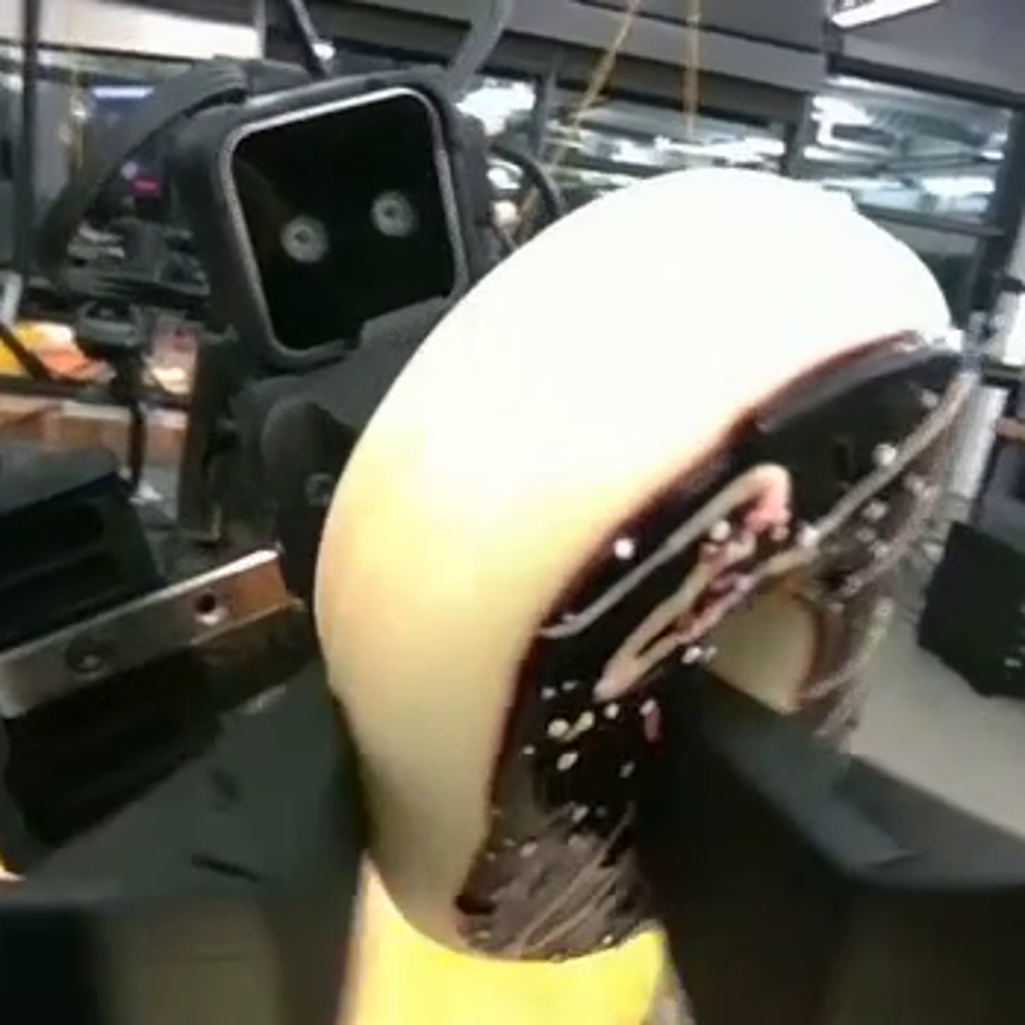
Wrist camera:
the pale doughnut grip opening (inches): 2.7
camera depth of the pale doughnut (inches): 2.8
